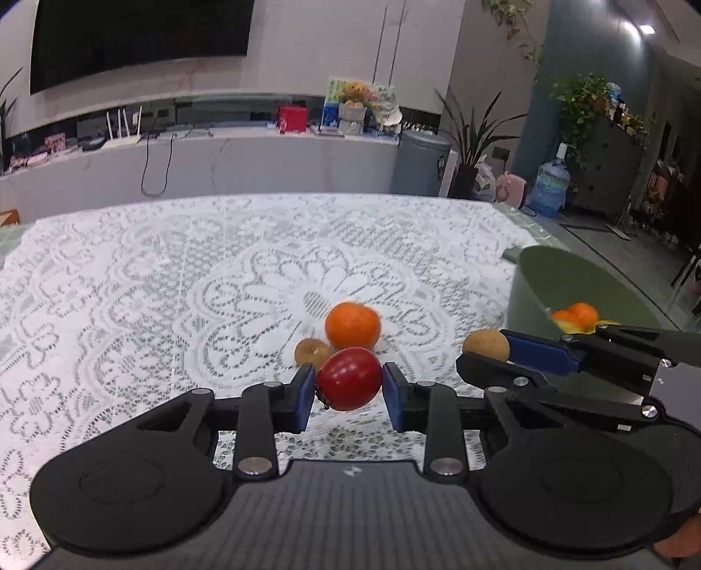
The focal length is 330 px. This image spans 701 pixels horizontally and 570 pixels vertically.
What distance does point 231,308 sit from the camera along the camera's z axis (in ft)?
0.946

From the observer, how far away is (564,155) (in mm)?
1936

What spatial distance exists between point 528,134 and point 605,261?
1.123 m

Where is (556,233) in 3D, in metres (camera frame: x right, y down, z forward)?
(1.374, -0.403, 1.866)

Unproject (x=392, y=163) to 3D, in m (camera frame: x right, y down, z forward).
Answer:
(0.214, -0.684, 1.628)

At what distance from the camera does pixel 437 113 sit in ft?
5.873

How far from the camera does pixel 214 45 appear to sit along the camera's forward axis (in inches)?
43.62

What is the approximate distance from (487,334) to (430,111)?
2007 millimetres

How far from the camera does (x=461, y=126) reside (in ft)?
5.860

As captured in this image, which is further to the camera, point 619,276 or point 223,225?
point 619,276

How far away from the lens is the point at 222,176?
1388mm

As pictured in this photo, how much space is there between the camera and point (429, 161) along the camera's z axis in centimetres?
143.3

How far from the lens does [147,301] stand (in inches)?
10.83

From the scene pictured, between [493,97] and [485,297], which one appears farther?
[493,97]

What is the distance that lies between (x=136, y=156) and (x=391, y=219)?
1346mm

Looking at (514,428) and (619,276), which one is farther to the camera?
(619,276)
